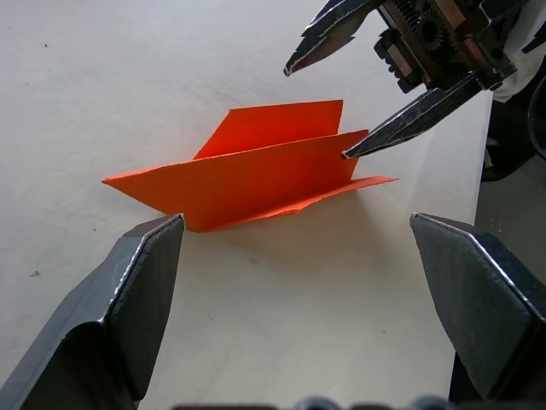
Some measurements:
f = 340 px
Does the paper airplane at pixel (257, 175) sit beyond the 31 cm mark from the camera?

No.

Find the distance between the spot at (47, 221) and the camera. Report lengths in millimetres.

141 mm.

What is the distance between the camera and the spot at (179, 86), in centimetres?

21.7 cm.

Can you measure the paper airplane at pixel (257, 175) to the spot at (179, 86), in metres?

0.099 m.

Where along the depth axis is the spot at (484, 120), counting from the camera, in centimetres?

33.2 cm.

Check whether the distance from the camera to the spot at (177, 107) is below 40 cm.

Yes.

